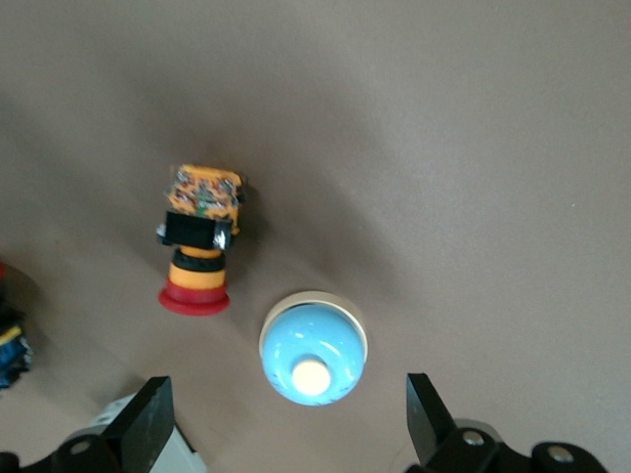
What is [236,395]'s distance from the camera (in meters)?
0.258

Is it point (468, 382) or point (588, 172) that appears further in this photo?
point (468, 382)

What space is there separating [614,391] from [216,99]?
299 millimetres

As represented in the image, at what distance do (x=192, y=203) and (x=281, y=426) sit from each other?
162 mm

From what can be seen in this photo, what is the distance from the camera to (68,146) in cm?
22.1

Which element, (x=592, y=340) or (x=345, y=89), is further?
(x=592, y=340)

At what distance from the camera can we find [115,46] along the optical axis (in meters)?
0.208

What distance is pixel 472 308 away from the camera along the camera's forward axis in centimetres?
23.7

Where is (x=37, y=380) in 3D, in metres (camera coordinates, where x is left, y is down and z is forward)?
(0.184, 0.095, 0.260)

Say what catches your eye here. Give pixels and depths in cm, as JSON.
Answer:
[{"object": "red-capped pushbutton", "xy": [199, 235], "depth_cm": 20.2}]

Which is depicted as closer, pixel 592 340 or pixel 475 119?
pixel 475 119

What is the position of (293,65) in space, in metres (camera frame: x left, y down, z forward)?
(0.012, -0.090, 0.207)

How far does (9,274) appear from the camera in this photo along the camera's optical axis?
0.242m

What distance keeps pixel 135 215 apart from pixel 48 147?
60mm

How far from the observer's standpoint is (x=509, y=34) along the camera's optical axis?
0.656 ft

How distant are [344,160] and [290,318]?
3.64 inches

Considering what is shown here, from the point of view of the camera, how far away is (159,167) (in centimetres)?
22.3

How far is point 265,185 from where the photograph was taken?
0.734 ft
